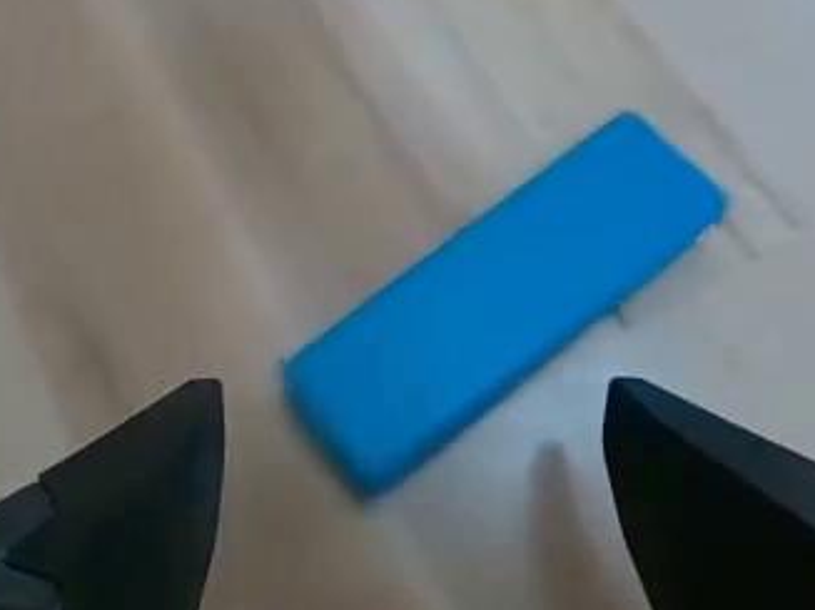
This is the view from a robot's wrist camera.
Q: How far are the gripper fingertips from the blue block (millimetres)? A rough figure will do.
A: 29 millimeters
